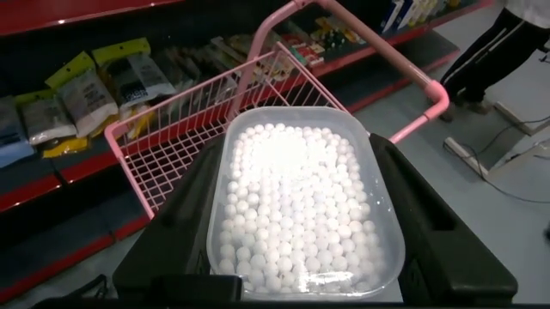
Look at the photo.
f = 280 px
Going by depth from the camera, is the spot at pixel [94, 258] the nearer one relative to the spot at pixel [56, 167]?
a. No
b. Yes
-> a. No
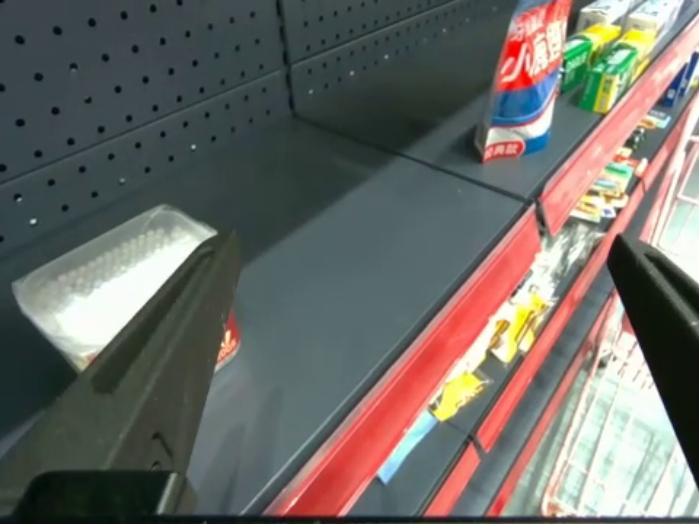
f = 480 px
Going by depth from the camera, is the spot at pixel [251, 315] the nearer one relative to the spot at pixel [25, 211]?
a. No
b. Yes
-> b. Yes
